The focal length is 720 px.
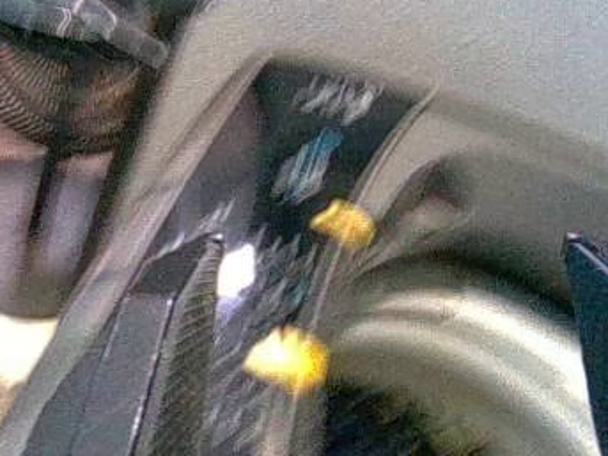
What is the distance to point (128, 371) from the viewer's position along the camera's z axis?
7.8 cm

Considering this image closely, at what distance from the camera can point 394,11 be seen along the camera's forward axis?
55.4cm

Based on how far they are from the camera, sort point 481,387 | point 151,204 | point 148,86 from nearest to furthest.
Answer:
point 151,204 < point 481,387 < point 148,86

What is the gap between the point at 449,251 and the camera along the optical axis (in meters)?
0.44

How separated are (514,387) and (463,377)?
0.04m

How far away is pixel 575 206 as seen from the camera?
17.30 inches

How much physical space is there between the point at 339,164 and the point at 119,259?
0.13 meters

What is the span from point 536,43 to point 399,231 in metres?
0.24

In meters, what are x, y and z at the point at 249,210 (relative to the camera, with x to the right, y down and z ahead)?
(-0.027, -0.009, 0.354)

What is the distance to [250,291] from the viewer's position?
12.49 inches

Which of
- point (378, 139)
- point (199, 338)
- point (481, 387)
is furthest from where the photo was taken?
point (481, 387)

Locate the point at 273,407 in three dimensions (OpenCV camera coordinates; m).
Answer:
(-0.011, 0.067, 0.277)

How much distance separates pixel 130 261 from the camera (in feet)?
1.05

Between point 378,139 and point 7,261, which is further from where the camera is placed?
point 7,261

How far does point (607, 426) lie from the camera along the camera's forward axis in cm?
9.8

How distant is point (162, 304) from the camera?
0.09 meters

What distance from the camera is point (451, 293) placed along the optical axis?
0.47 meters

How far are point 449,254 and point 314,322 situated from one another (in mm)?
160

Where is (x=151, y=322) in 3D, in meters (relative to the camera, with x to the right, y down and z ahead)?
(-0.017, 0.011, 0.084)

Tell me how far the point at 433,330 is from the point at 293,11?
278 mm

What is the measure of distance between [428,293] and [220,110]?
0.17m

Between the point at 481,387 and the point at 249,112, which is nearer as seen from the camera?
the point at 249,112
